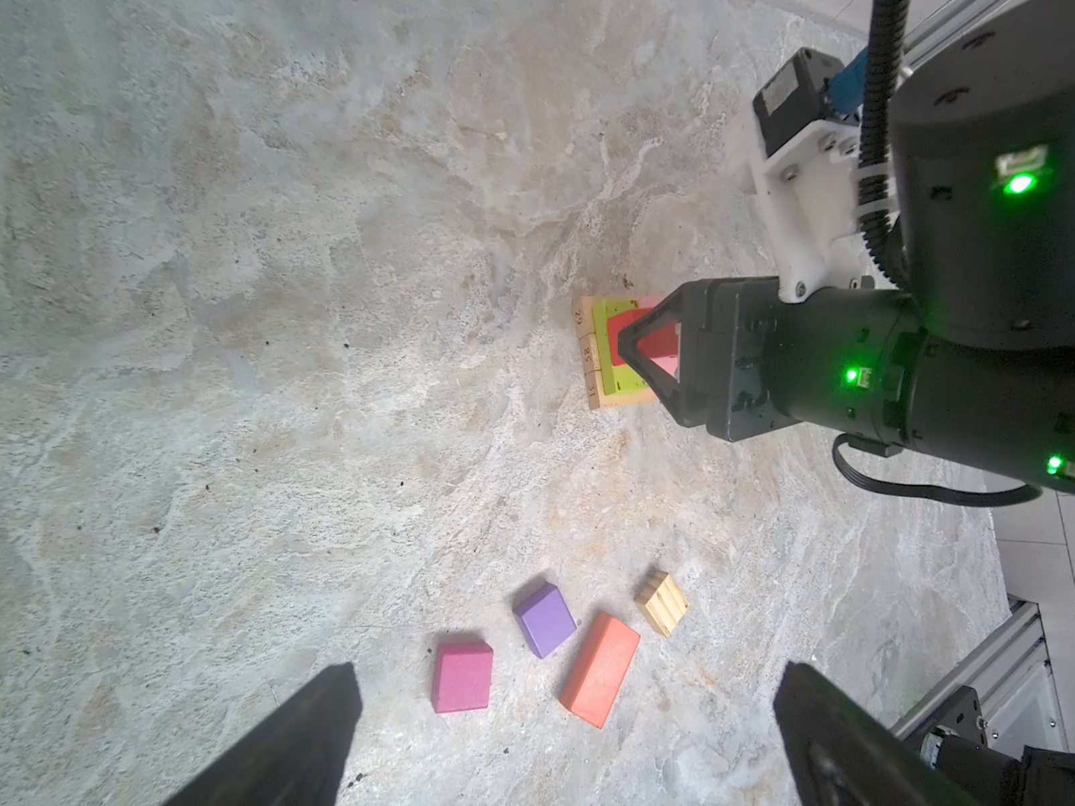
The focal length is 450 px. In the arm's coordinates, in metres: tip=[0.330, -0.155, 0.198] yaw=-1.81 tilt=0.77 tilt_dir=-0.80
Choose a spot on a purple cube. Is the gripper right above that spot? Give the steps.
Purple cube: at (543, 614)
Where the gripper would land: (411, 577)
Offset right in the image ≈ 0.078 m
Offset up in the image ≈ -0.024 m
Image right, in the arm's axes = (cos(yaw), sin(yaw)) = (cos(-1.81), sin(-1.81)) = (-0.237, -0.972)
Image up, in the arm's axes = (-sin(yaw), cos(yaw)) = (0.972, -0.237)
Move = offset right × image right + offset up × image up = 0.078 × (-0.237, -0.972) + (-0.024) × (0.972, -0.237) = (-0.042, -0.070) m
New position = tip + move = (0.330, -0.155) + (-0.042, -0.070) = (0.288, -0.225) m
Distance to move = √((-0.042)² + (-0.070)²) = 0.082 m
Lined up (within 0.02 m)? 0.082 ≥ 0.02, so no
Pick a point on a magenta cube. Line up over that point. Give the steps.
Magenta cube: at (463, 664)
Where the gripper would land: (411, 577)
Offset right in the image ≈ 0.028 m
Offset up in the image ≈ -0.045 m
Image right, in the arm's axes = (cos(yaw), sin(yaw)) = (cos(-1.81), sin(-1.81)) = (-0.237, -0.972)
Image up, in the arm's axes = (-sin(yaw), cos(yaw)) = (0.972, -0.237)
Move = offset right × image right + offset up × image up = 0.028 × (-0.237, -0.972) + (-0.045) × (0.972, -0.237) = (-0.050, -0.017) m
New position = tip + move = (0.330, -0.155) + (-0.050, -0.017) = (0.280, -0.172) m
Distance to move = √((-0.050)² + (-0.017)²) = 0.053 m
Lined up before moving (within 0.02 m)? 0.053 ≥ 0.02, so no
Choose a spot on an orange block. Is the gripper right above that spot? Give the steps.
Orange block: at (606, 656)
Where the gripper would land: (411, 577)
Offset right in the image ≈ 0.124 m
Offset up in the image ≈ -0.053 m
Image right, in the arm's axes = (cos(yaw), sin(yaw)) = (cos(-1.81), sin(-1.81)) = (-0.237, -0.972)
Image up, in the arm's axes = (-sin(yaw), cos(yaw)) = (0.972, -0.237)
Move = offset right × image right + offset up × image up = 0.124 × (-0.237, -0.972) + (-0.053) × (0.972, -0.237) = (-0.081, -0.108) m
New position = tip + move = (0.330, -0.155) + (-0.081, -0.108) = (0.249, -0.263) m
Distance to move = √((-0.081)² + (-0.108)²) = 0.135 m
Lined up (within 0.02 m)? 0.135 ≥ 0.02, so no
